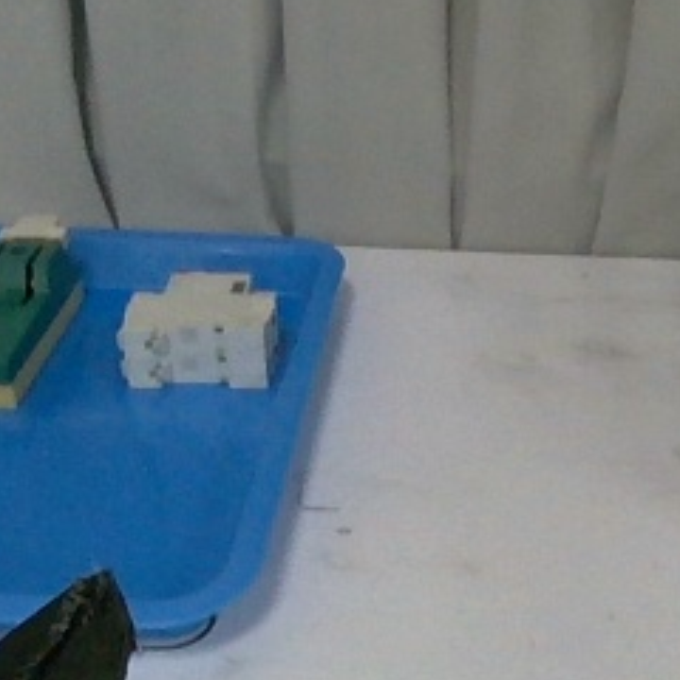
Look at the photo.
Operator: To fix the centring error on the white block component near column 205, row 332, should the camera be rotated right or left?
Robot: left
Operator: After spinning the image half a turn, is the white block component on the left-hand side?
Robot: no
